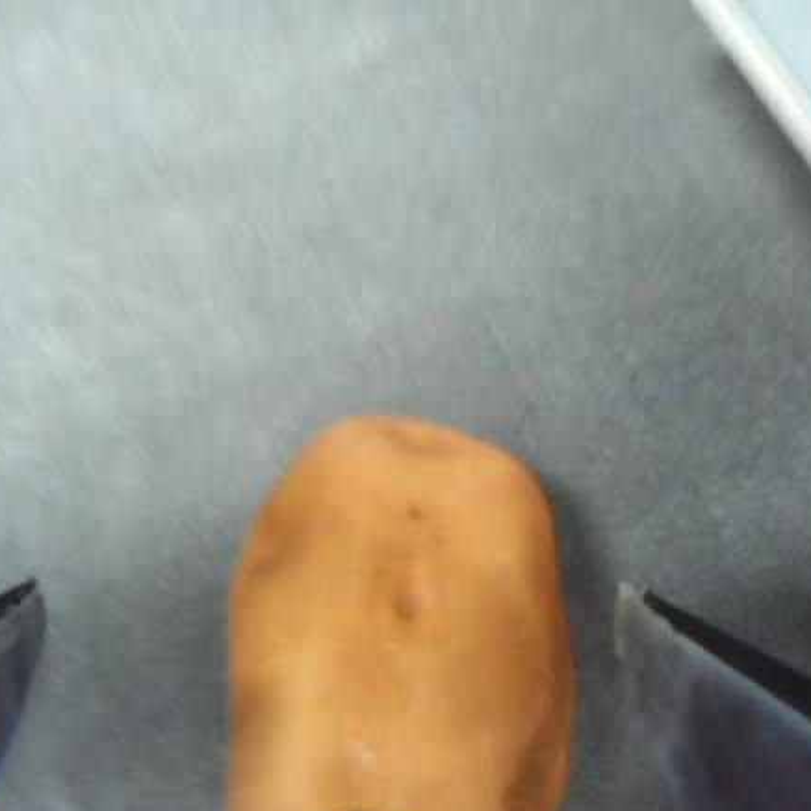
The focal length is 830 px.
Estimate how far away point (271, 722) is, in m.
0.132
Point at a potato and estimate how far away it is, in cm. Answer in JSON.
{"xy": [398, 639], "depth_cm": 12.6}
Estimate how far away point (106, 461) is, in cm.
19.9
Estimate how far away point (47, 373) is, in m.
0.208
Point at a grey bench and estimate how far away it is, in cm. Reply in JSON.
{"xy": [203, 244], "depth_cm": 21.2}
